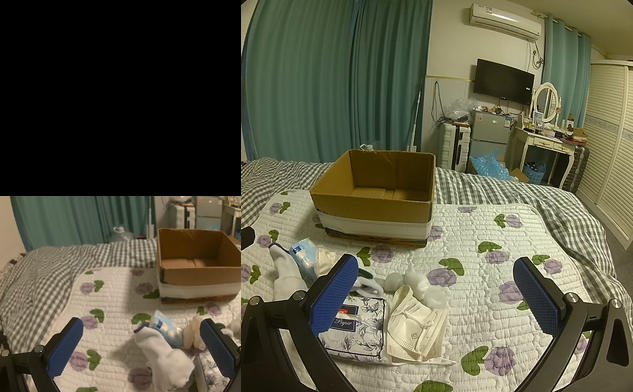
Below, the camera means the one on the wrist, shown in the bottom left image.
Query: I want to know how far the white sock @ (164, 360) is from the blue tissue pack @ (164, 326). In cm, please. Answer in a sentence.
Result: The white sock @ (164, 360) and the blue tissue pack @ (164, 326) sit about 7 cm from each other.
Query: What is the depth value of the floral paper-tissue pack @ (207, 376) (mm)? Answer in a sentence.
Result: Relative to the camera, the floral paper-tissue pack @ (207, 376) sits at a depth of 151 mm.
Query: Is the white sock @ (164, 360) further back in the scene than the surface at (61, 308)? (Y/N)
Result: N
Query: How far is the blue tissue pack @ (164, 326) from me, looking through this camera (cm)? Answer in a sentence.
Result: In this image, the depth of the blue tissue pack @ (164, 326) is roughly 24 cm.
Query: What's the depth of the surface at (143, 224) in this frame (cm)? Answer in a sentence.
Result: The depth of the surface at (143, 224) is 204 cm.
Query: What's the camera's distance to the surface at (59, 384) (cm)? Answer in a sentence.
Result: The camera is separated from the surface at (59, 384) by 23 cm.
